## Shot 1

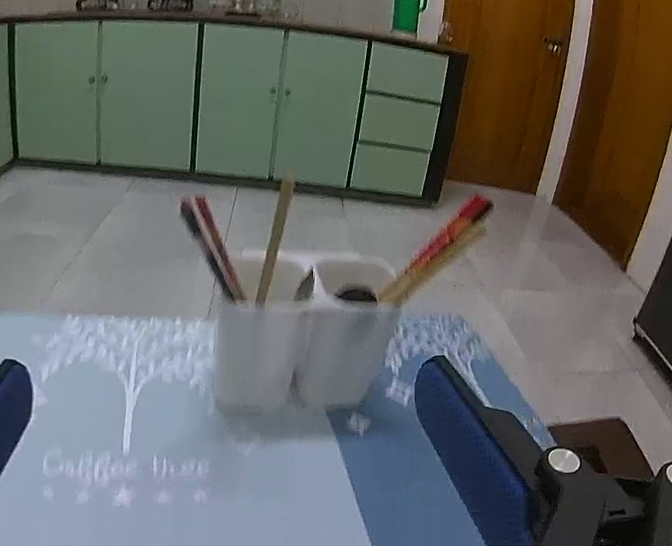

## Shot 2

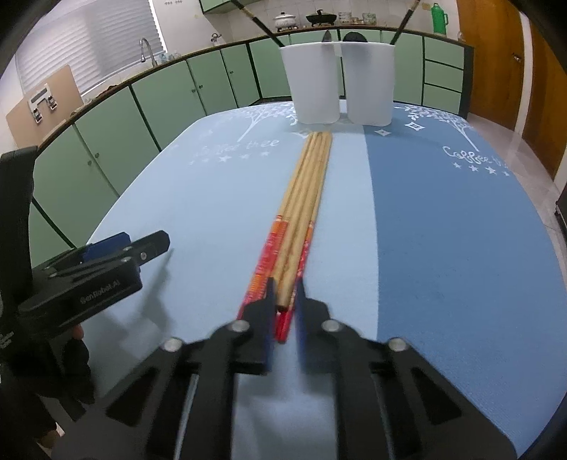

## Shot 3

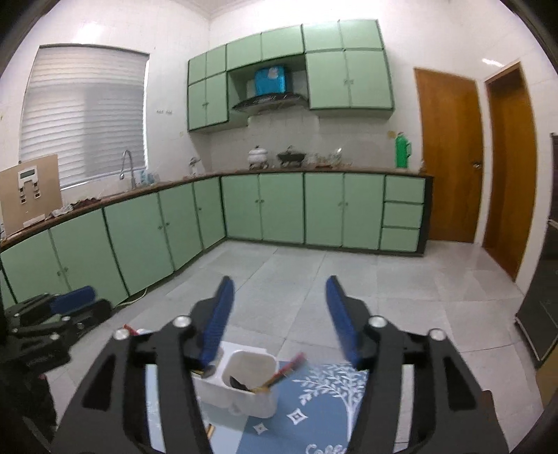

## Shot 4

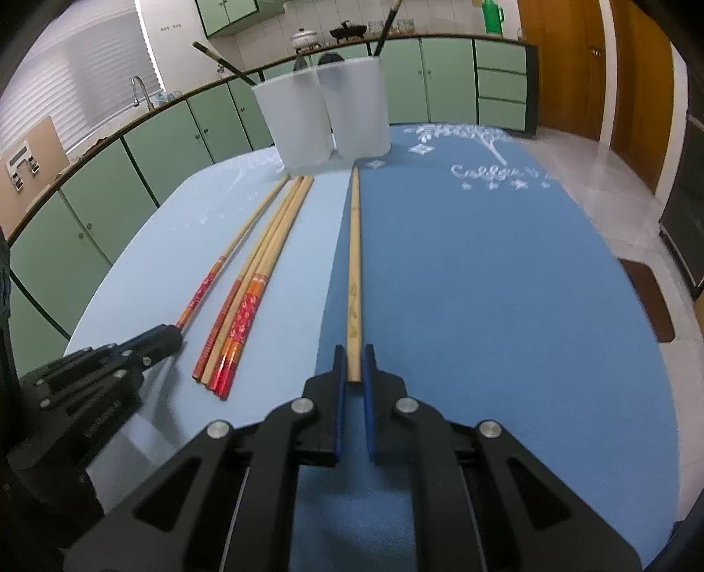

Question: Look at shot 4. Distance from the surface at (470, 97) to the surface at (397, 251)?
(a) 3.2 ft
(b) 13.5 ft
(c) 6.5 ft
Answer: c

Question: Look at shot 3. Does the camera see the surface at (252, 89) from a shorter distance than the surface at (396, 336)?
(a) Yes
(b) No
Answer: b

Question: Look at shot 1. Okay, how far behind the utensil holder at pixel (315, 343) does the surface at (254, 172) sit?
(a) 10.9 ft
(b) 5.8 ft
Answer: b

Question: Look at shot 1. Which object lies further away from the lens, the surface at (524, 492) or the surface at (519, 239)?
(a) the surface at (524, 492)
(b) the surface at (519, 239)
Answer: b

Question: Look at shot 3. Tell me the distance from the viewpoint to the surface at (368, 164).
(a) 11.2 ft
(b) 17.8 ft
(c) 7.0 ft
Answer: c

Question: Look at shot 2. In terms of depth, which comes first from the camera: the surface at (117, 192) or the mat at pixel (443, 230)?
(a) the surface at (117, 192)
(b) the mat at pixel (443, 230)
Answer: b

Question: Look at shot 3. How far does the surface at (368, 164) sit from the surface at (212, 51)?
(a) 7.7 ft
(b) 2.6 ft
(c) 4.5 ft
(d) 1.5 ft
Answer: a

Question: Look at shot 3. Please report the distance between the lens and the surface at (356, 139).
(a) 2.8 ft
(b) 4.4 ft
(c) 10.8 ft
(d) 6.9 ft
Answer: d

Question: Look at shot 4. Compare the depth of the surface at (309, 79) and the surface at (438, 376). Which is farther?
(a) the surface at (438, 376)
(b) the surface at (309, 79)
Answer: b

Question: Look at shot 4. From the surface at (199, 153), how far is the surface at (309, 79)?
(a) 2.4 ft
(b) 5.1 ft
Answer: b

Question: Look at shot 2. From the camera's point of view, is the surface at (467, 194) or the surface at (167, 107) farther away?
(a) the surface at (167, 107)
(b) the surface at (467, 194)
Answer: a

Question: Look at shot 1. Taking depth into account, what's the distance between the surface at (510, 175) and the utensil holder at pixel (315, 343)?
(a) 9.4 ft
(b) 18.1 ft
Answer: a

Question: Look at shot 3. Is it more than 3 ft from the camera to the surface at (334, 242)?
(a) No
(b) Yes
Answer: b

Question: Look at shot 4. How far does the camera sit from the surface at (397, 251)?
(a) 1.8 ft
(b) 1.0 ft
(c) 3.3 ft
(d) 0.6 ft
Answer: d

